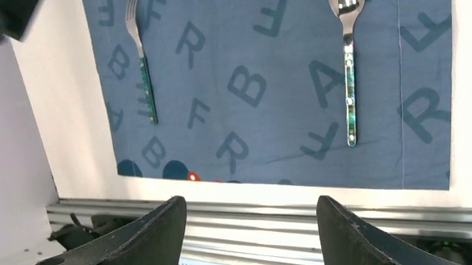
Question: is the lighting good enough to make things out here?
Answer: Yes, the scene is brightly lit and the main items are easy to make out.

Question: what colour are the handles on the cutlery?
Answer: The handles are green.

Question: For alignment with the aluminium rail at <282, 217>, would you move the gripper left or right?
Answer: That's right.

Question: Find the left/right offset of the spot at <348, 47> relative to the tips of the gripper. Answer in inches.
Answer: 4.4 inches right or so.

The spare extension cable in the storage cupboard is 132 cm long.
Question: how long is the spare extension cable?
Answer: The spare extension cable is 132 cm long.

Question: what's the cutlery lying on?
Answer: It's lying on a dark blue-grey sheet printed with letters, set on a white surface.

